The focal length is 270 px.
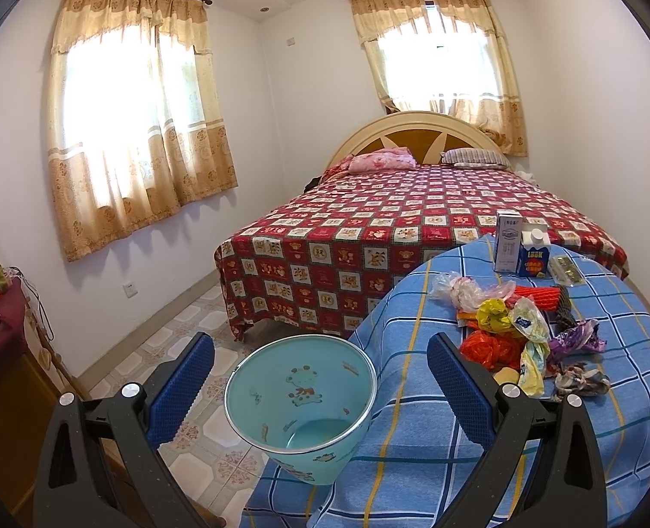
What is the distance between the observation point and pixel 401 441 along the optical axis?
24.0 cm

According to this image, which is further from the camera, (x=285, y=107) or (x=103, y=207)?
(x=285, y=107)

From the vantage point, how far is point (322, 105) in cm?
252.5

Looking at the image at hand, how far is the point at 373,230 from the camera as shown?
0.866m

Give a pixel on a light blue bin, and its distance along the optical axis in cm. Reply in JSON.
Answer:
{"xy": [303, 409], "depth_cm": 48.7}

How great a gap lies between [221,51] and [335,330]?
265.9 cm

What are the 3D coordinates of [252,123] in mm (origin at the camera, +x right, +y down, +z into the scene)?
(-737, -1433, 2377)

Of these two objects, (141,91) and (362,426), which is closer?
(362,426)

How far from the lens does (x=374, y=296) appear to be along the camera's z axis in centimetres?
92.3

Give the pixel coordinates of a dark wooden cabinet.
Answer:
[1, 366]

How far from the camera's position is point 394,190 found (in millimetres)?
1436

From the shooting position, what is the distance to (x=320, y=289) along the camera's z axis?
1002 millimetres

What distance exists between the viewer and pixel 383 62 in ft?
6.852

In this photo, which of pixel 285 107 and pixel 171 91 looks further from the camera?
pixel 285 107

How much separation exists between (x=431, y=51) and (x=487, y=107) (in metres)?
0.788

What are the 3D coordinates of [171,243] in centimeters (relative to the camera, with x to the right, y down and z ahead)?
(-108.8, -14.0, 165.2)

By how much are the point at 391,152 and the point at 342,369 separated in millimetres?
2235

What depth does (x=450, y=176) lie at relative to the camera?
5.500 feet

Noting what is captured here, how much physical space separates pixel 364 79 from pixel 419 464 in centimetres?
295.4
